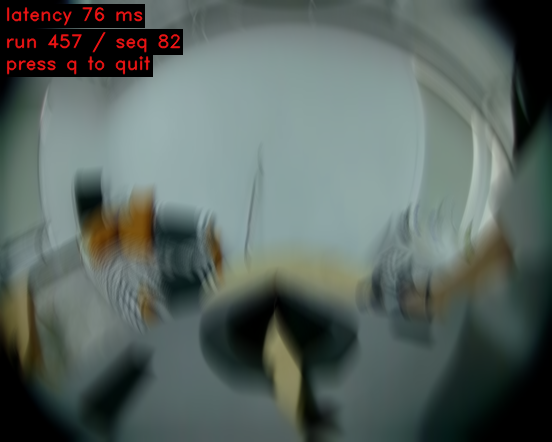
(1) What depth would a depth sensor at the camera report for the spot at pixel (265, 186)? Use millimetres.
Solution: 821
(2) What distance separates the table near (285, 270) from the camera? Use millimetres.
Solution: 447
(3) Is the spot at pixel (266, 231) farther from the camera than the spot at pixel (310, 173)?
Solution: Yes.
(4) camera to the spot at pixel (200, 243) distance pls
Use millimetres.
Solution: 879
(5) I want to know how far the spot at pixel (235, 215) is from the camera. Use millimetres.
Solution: 903
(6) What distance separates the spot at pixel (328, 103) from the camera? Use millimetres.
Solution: 621
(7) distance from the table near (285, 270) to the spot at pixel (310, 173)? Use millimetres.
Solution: 595
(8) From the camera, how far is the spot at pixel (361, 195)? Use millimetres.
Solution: 763
